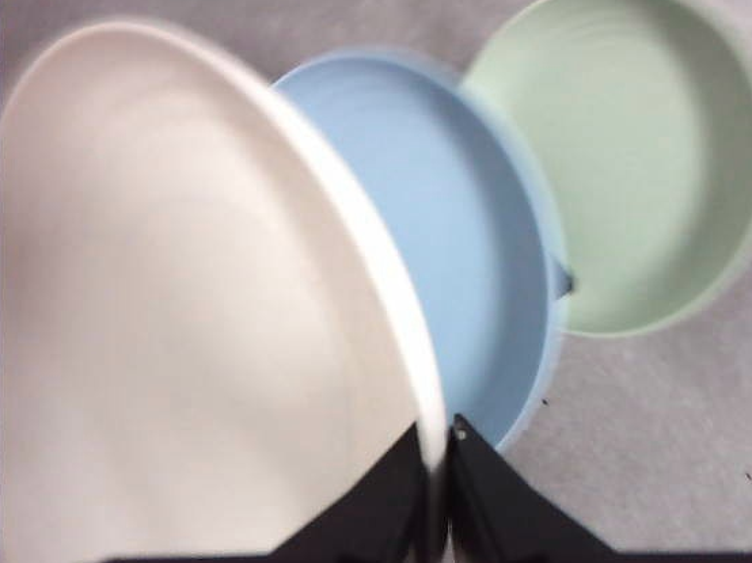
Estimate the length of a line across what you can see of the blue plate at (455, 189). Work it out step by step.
True span ≈ 16.3 cm
Opposite edges: (364, 51), (542, 387)
Apparent span = √((542 - 364)² + (387 - 51)²) = 380 px
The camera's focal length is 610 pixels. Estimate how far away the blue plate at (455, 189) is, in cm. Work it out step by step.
Distance = focal length · true span / apparent span = 610 · 16.3 / 380 = 26.2 cm
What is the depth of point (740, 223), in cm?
32.5
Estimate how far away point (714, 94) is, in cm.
32.3
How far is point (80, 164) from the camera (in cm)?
17.7
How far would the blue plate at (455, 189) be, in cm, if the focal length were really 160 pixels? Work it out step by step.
Distance = focal length · true span / apparent span = 160 · 16.3 / 380 = 6.9 cm
